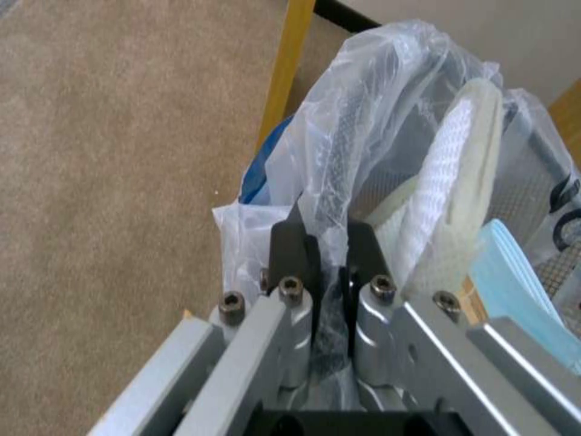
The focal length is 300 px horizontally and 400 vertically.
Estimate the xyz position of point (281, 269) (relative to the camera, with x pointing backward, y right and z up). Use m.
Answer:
(-0.106, -0.003, -0.013)

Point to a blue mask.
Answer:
(515,284)

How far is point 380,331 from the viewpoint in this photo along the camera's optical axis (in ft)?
0.303

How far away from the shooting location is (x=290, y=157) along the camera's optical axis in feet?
0.512

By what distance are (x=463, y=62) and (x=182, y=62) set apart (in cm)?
65.5

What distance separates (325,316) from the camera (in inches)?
4.30

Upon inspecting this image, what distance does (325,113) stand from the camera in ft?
0.463

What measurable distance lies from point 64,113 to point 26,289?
25.9cm

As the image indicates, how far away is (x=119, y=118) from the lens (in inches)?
22.61

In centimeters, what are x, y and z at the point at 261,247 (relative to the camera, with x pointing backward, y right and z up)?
(-14.9, -1.4, -1.0)

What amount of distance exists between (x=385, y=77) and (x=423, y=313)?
0.310ft

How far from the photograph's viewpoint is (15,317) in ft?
1.341

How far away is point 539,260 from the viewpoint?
187 mm

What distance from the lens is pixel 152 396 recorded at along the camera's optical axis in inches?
2.58

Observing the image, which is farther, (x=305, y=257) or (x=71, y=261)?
(x=71, y=261)

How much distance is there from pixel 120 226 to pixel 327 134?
1.551ft

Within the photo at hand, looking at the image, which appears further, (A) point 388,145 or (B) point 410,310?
(A) point 388,145

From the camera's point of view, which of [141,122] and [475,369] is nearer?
[475,369]
